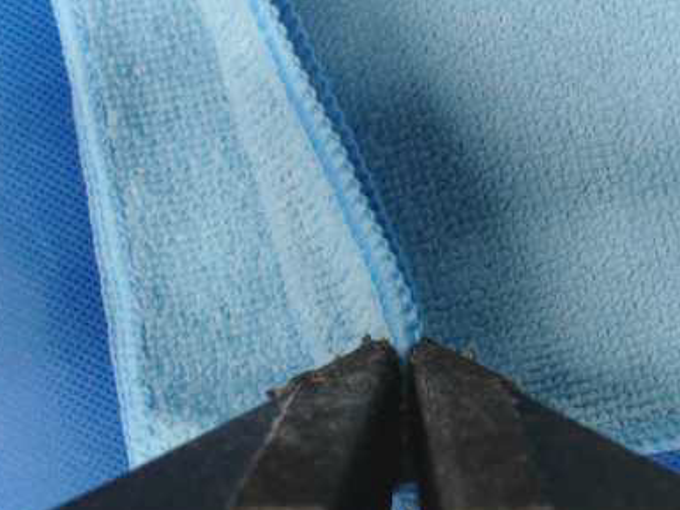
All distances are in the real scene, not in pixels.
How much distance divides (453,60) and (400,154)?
0.70 inches

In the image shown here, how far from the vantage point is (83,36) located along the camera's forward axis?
196 mm

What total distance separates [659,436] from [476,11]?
0.076 meters

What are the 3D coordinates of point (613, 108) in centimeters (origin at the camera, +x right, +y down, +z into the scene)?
(4.5, -2.4, 18.8)

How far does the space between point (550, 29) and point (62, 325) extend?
0.319 feet

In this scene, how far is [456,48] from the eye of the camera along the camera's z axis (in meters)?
0.191

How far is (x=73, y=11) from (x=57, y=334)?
5.5cm

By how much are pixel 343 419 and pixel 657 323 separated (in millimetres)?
89

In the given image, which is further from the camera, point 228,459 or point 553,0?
point 553,0

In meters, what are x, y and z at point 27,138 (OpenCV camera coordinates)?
(-0.054, -0.020, 0.204)

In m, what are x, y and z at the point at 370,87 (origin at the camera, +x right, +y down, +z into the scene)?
(0.005, -0.028, 0.192)

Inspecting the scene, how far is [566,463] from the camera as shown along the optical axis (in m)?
0.096

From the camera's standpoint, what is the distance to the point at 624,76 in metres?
0.188

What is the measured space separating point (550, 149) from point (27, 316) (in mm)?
95

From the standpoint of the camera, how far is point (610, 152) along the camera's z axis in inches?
7.40

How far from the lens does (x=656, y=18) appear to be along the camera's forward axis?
0.598ft

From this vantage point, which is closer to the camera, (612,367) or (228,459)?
(228,459)

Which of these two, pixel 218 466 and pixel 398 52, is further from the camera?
pixel 398 52

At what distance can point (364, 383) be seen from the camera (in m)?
0.130

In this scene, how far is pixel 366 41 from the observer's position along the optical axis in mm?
193

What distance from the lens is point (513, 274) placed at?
188mm
